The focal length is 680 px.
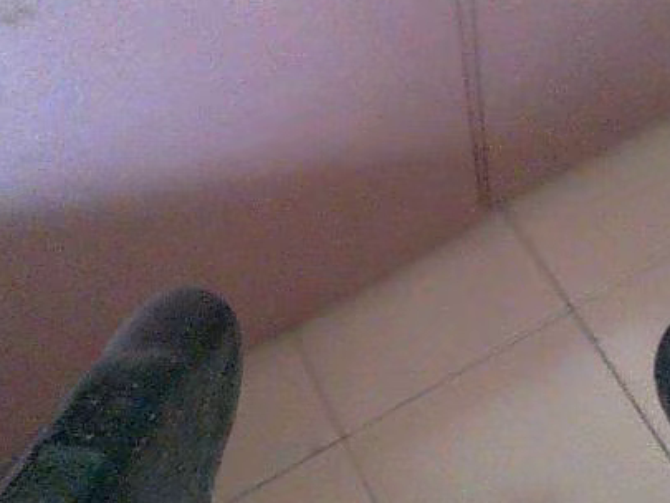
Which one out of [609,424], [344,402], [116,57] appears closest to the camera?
[116,57]

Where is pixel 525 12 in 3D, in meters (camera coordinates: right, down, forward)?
(0.150, -0.188, 0.516)

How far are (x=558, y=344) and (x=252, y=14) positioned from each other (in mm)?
478

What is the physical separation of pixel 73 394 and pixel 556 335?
0.700 meters

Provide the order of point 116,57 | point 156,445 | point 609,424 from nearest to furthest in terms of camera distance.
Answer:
point 156,445 < point 116,57 < point 609,424

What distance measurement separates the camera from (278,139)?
522mm

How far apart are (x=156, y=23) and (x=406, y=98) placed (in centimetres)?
21.1

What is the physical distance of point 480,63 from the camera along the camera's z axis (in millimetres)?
555

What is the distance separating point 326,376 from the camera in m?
0.785

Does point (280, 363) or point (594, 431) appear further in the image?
point (280, 363)

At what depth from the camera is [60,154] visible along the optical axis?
1.468 ft

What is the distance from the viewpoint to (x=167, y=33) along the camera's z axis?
1.380ft

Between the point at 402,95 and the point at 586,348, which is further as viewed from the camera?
the point at 586,348

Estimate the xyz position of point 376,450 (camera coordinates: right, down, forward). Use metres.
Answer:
(0.047, 0.225, 0.735)

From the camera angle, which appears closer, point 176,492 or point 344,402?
point 176,492

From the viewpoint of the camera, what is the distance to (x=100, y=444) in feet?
0.216

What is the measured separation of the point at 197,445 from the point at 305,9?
40.2 centimetres

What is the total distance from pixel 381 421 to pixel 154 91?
0.453m

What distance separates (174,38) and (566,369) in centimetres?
51.3

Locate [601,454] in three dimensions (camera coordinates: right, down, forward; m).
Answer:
(0.278, 0.212, 0.654)

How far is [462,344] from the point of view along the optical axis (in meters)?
0.744

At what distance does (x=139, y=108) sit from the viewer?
0.446 metres

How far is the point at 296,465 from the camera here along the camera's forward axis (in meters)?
0.759
